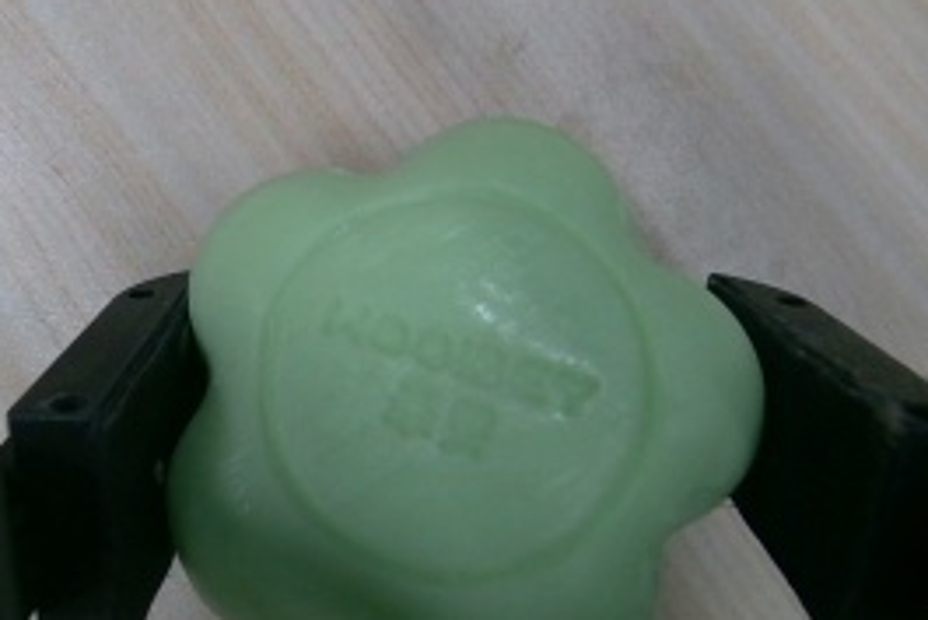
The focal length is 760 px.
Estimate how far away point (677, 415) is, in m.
0.070
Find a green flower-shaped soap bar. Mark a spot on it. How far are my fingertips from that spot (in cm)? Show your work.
Where the fingertips would meet: at (437, 306), depth ~ 11.2 cm
Green flower-shaped soap bar: at (478, 415), depth ~ 6.8 cm
Forward = object depth - fingertip depth = 6.8 - 11.2 = -4.4 cm
Right of the fingertips ~ 0.0 cm
Down from the fingertips ~ 0.7 cm
Straight-line distance = sqrt(forward**2 + right**2 + down**2) = sqrt((-4.4)**2 + 0.0**2 + 0.7**2) = 4.5 cm
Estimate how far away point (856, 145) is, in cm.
12.3
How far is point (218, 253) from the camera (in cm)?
8.0
